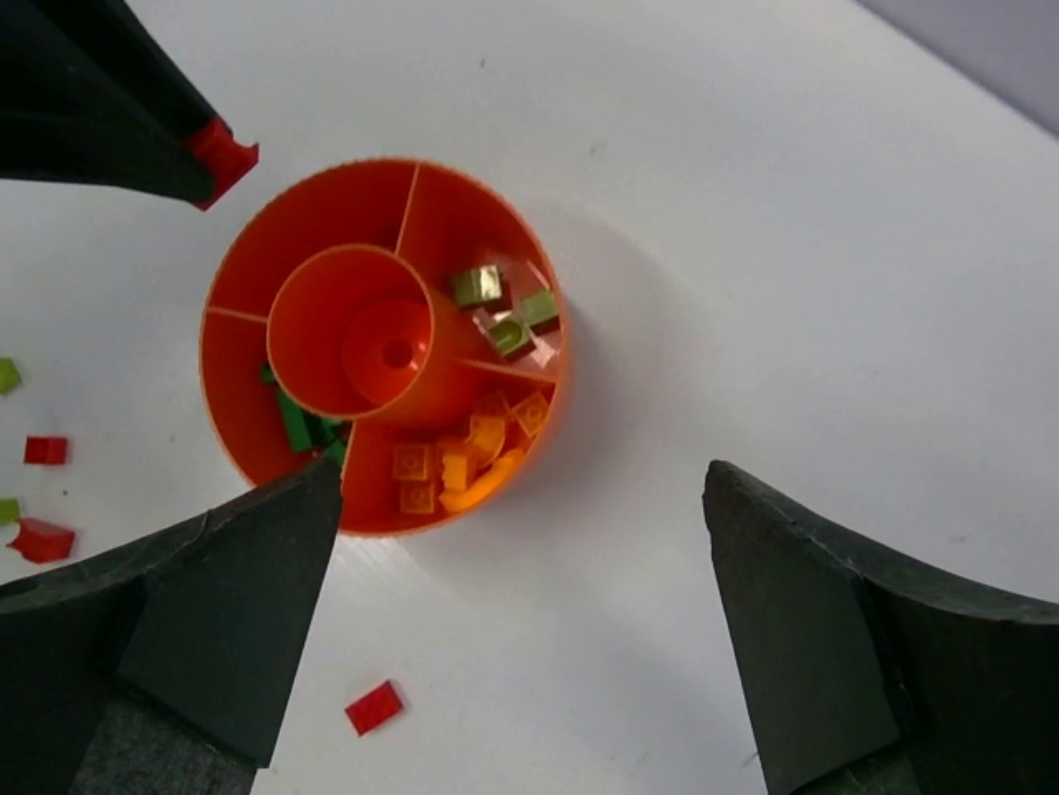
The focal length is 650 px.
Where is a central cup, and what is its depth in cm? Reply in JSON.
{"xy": [366, 340], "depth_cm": 28.2}
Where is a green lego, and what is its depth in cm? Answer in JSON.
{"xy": [9, 373], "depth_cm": 37.2}
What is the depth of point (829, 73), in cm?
33.4
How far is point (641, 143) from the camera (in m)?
0.343
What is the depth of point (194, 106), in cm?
20.8
